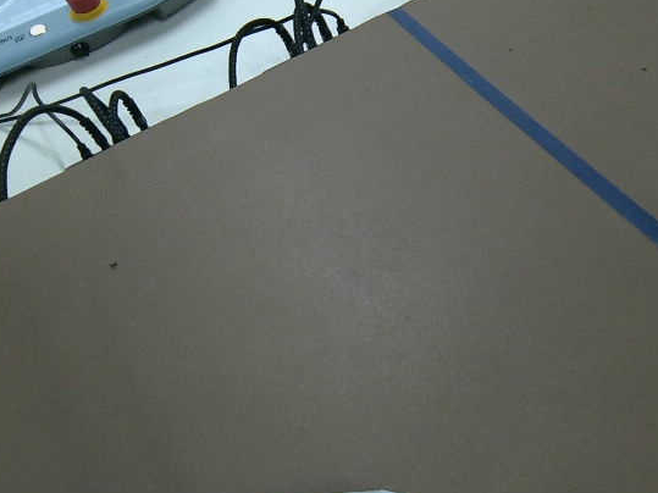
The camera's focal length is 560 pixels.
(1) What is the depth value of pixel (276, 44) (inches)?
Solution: 20
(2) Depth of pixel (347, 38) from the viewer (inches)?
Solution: 14
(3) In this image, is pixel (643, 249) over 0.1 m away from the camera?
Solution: Yep.
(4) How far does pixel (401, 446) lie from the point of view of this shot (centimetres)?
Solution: 21
